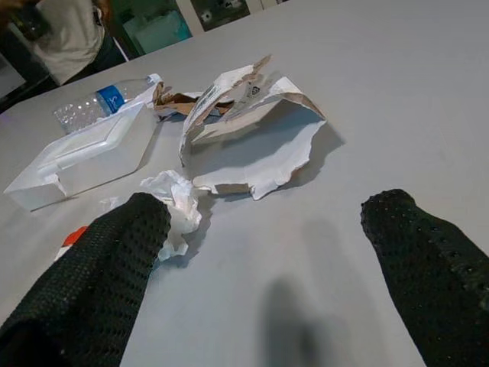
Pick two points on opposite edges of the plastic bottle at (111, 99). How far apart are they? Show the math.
Actual size ≈ 14.0 cm
Opposite edges: (60, 122), (154, 81)
Size in pixels = sqrt((154 - 60)^2 + (122 - 81)^2) = 103 px
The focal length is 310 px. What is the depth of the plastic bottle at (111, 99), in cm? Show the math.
Depth = focal length * actual size / size in pixels = 310 * 14.0 / 103 = 42.1 cm
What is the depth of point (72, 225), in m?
0.29
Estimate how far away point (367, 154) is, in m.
0.21
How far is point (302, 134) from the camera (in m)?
0.23
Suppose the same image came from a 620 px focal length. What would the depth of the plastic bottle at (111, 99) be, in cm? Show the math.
Depth = focal length * actual size / size in pixels = 620 * 14.0 / 103 = 84.3 cm
